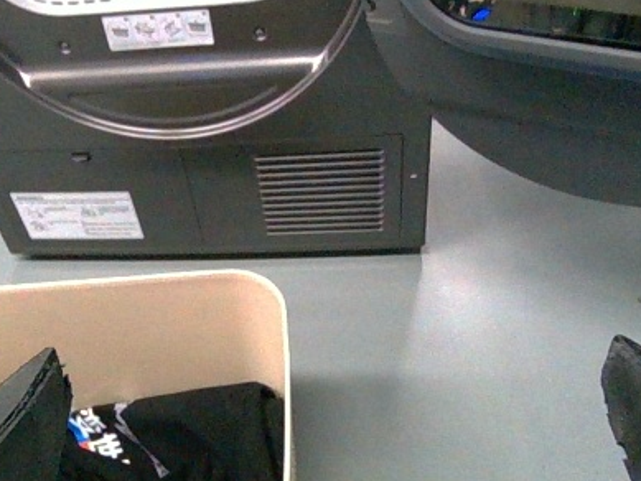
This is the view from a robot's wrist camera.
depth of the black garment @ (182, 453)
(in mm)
620 millimeters or so.
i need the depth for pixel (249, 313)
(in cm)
Approximately 61.1 centimeters.
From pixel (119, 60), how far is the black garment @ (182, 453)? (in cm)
Estimated: 42.7 centimeters.
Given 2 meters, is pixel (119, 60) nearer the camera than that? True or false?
True.
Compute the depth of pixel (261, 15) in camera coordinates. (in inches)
Looks like 26.8 inches.
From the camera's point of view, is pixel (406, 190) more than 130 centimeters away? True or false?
False.
